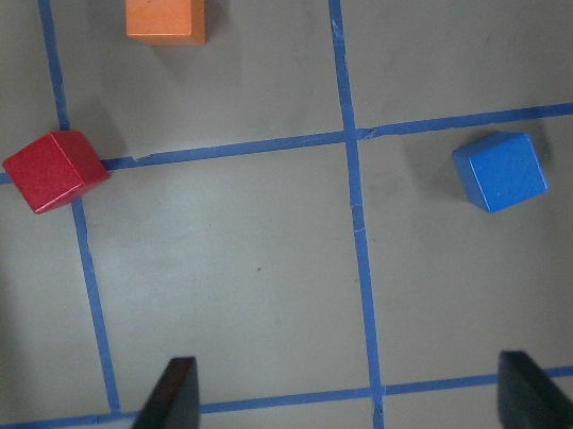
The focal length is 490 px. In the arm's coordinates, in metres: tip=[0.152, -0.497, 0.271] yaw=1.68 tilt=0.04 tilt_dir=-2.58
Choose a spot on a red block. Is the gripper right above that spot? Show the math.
Red block: at (56, 168)
Where the gripper would land: (328, 227)
Offset right in the picture ~ -0.211 m
Offset up in the picture ~ 0.059 m
Picture right, in the arm's axes = (cos(yaw), sin(yaw)) = (cos(1.68), sin(1.68)) = (-0.109, 0.994)
Picture up, in the arm's axes = (-sin(yaw), cos(yaw)) = (-0.994, -0.109)
Move = offset right * picture right + offset up * picture up = -0.211 * (-0.109, 0.994) + 0.059 * (-0.994, -0.109) = (-0.036, -0.216) m
New position = tip + move = (0.152, -0.497) + (-0.036, -0.216) = (0.116, -0.713) m
Length of the move = sqrt((-0.036)**2 + (-0.216)**2) = 0.219 m
Lined up (within 0.02 m)? 0.219 >= 0.02, so no
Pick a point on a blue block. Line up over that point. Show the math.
Blue block: at (499, 168)
Where the gripper would land: (328, 227)
Offset right in the picture ~ 0.131 m
Offset up in the picture ~ 0.053 m
Picture right, in the arm's axes = (cos(yaw), sin(yaw)) = (cos(1.68), sin(1.68)) = (-0.109, 0.994)
Picture up, in the arm's axes = (-sin(yaw), cos(yaw)) = (-0.994, -0.109)
Move = offset right * picture right + offset up * picture up = 0.131 * (-0.109, 0.994) + 0.053 * (-0.994, -0.109) = (-0.067, 0.124) m
New position = tip + move = (0.152, -0.497) + (-0.067, 0.124) = (0.085, -0.373) m
Length of the move = sqrt((-0.067)**2 + 0.124**2) = 0.141 m
Lined up already (within 0.02 m)? 0.141 >= 0.02, so no
